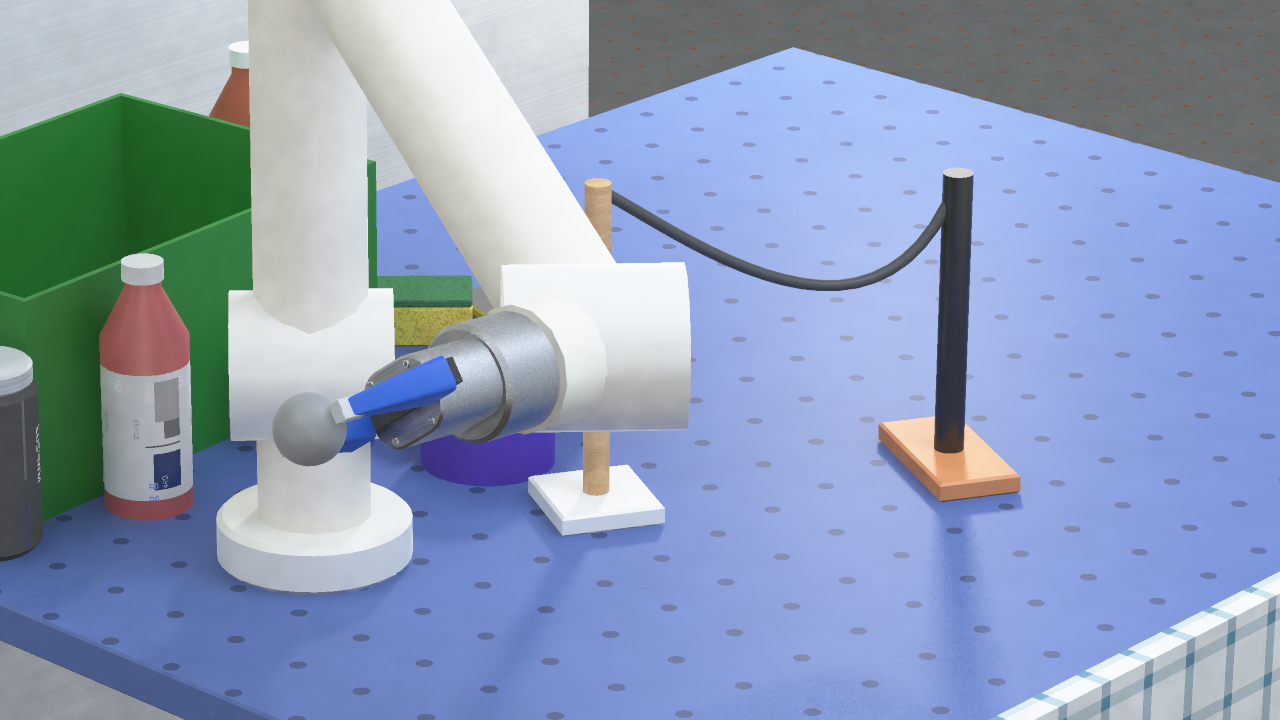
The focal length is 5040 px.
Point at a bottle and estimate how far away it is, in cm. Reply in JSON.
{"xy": [146, 399], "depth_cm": 354.8}
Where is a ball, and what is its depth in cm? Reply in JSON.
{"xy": [307, 429], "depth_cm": 289.8}
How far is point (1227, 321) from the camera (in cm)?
396.9
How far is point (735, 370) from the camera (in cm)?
386.2
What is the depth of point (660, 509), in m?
3.576
